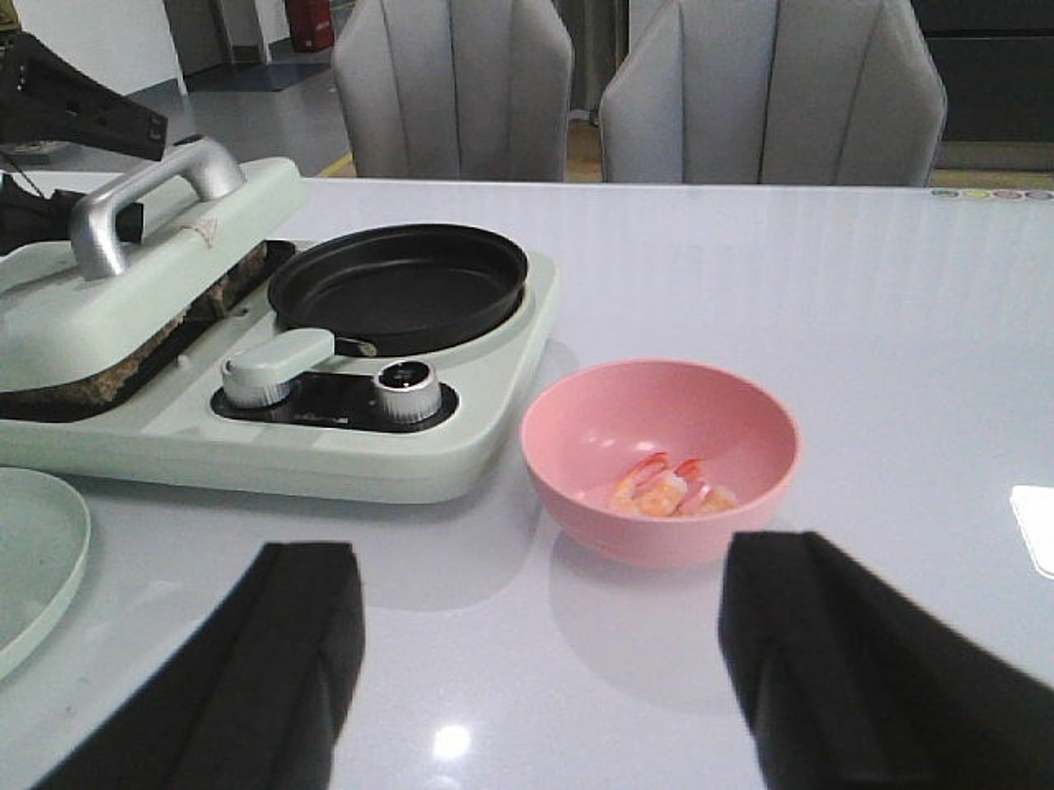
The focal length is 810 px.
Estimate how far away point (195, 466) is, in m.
0.418
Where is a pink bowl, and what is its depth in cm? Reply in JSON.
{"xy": [616, 412], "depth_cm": 43.9}
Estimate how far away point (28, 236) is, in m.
0.411
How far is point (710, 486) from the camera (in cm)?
41.8
